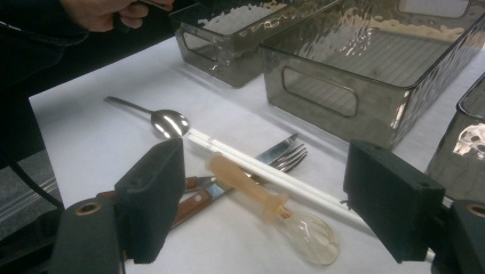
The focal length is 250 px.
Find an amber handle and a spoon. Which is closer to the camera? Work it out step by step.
Amber handle: at (197, 202), depth: about 21.0 cm
Spoon: at (316, 242), depth: about 17.7 cm
Compare the depths: 17.7 < 21.0
Answer: spoon
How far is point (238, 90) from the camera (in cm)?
34.4
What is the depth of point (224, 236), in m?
0.196
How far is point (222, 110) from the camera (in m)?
0.317
